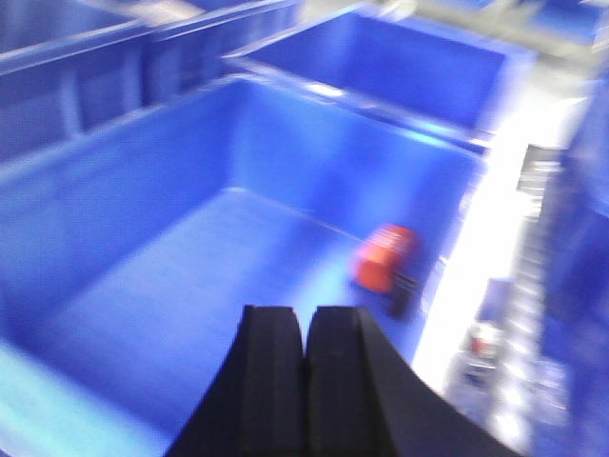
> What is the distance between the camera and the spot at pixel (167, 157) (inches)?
approx. 19.1 in
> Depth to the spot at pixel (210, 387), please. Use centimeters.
approx. 8.4 cm
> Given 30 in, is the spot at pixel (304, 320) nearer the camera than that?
yes
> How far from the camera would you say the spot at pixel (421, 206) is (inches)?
approx. 20.9 in
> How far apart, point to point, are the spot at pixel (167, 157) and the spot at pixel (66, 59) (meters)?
approx. 0.155 m
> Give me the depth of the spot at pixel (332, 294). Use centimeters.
approx. 50.2 cm
